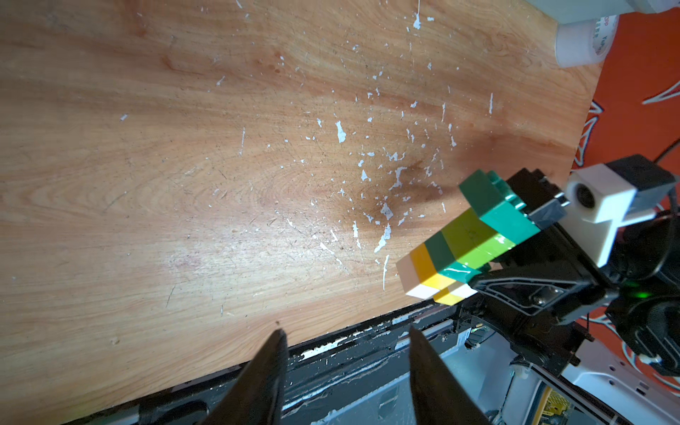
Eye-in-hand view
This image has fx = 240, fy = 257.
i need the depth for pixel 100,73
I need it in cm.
About 15.0 cm
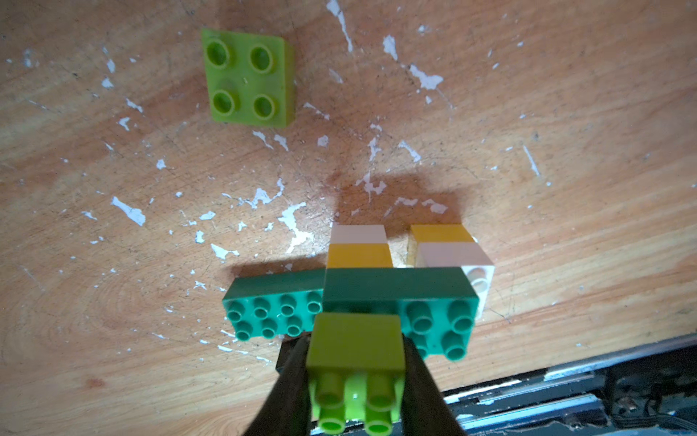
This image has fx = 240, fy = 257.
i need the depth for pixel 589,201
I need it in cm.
About 14.4 cm
